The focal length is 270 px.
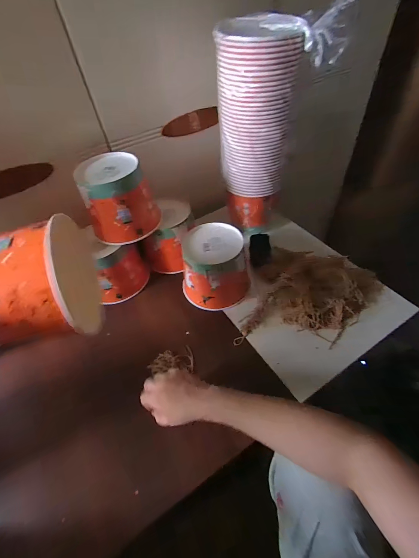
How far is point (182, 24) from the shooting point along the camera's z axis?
2.427ft

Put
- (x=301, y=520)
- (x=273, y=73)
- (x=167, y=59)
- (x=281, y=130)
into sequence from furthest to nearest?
(x=167, y=59), (x=281, y=130), (x=273, y=73), (x=301, y=520)

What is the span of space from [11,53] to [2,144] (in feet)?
0.705

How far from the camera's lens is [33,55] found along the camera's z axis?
2.277ft

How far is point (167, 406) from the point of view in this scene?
40.6cm

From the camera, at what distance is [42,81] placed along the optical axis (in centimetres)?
72.7

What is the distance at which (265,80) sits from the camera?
493 millimetres

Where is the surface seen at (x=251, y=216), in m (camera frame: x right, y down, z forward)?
(0.115, -0.170, 0.737)

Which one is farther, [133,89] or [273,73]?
[133,89]

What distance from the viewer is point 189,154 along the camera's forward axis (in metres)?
0.773

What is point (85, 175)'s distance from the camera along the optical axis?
548mm

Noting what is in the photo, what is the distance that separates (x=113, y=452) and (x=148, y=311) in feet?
0.925

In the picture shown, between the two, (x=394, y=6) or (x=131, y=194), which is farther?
(x=394, y=6)

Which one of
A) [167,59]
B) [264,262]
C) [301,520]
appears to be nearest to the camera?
[301,520]

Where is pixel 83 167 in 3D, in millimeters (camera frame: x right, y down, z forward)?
(-261, -231, 565)

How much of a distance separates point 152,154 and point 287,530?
85.7 cm

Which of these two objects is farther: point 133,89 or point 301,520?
point 133,89

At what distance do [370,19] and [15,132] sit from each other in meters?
1.100

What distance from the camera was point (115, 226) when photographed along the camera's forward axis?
559 mm

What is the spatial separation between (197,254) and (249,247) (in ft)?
0.729

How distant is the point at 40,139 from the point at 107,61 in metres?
0.296

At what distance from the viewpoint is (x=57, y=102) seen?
2.482 ft

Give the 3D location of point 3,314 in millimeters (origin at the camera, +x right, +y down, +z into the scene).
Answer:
(-226, 39, 299)
